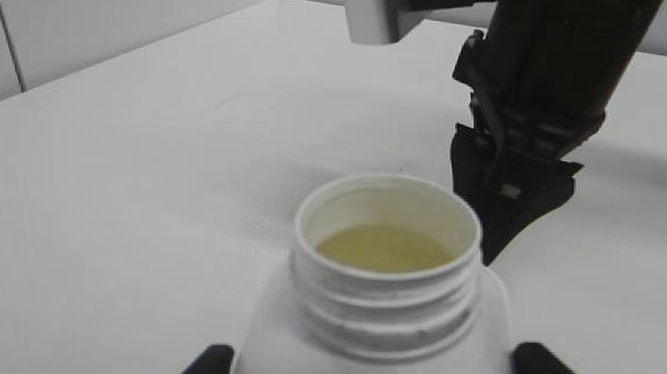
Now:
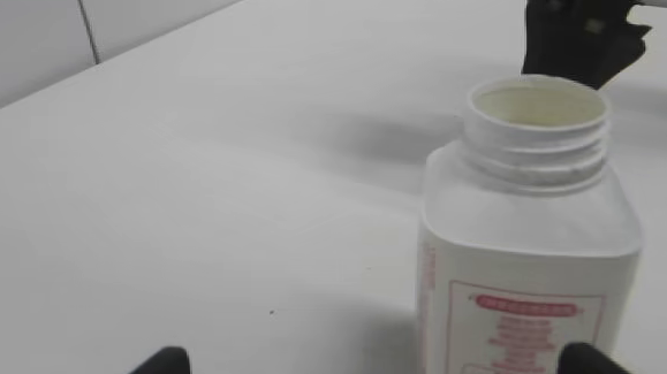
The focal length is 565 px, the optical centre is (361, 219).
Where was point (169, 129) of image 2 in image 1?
[81, 177]
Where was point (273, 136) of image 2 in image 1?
[198, 190]
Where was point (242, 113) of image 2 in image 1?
[169, 159]
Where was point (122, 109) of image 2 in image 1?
[33, 150]
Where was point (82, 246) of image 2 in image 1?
out of view
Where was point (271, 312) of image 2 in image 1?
out of view
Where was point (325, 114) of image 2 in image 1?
[262, 164]
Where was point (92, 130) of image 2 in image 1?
out of view
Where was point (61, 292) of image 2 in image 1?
out of view
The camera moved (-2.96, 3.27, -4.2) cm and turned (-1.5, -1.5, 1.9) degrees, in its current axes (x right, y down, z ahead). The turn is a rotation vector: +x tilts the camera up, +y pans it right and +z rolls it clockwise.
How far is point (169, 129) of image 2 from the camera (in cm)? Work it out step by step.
Same point in image 1: (81, 177)
Lens distortion: small
With the camera's turn undone = (81, 177) rotated by (1.5, 1.5, -1.9) degrees = (97, 172)
Shift in x = 97 - 169 = -72 px
Pixels from centre = 97 - 361 = -264 px
Depth = (focal length * move right - pixels from centre * move ahead) / shift = (565 * (-2.96) - (-264) * (-4.2)) / (-72) = (-1672.4 - 1108.8) / (-72) = -2781.2 / (-72) = 38.6 cm
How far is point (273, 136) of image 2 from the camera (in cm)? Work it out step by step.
Same point in image 1: (198, 190)
Lens distortion: small
With the camera's turn undone = (198, 190) rotated by (1.5, 1.5, -1.9) degrees = (213, 181)
Shift in x = 213 - 273 = -60 px
Pixels from centre = 213 - 361 = -148 px
Depth = (focal length * move right - pixels from centre * move ahead) / shift = (565 * (-2.96) - (-148) * (-4.2)) / (-60) = (-1672.4 - 621.6) / (-60) = -2294 / (-60) = 38.2 cm
